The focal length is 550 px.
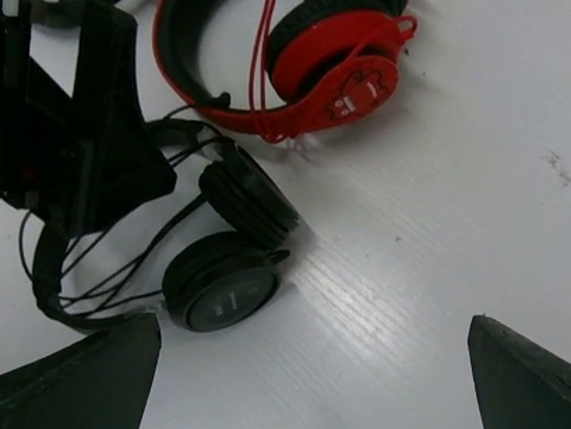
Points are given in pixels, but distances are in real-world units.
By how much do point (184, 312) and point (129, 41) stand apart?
15.6 centimetres

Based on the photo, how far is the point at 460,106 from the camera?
377 mm

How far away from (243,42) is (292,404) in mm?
270

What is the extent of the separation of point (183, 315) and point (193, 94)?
0.509 ft

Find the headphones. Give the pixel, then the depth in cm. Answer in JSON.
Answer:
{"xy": [222, 284], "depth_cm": 32.2}

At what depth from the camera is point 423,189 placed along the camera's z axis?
0.36 m

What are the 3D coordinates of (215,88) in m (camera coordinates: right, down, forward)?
(-0.052, -0.094, 0.427)

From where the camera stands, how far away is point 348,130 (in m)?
0.39

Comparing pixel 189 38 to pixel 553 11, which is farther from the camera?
pixel 189 38

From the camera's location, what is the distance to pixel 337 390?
338 millimetres

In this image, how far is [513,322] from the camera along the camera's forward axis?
32.5 centimetres

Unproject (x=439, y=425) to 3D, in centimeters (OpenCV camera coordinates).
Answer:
(9.3, 12.8, 31.7)

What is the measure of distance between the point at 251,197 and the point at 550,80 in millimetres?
219

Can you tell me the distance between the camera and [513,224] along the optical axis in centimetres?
34.3

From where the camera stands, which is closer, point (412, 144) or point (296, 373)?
point (296, 373)

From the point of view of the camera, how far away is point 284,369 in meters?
0.35

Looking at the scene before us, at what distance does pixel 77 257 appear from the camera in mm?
411

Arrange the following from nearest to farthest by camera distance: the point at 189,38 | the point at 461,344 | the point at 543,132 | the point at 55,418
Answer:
1. the point at 55,418
2. the point at 461,344
3. the point at 543,132
4. the point at 189,38
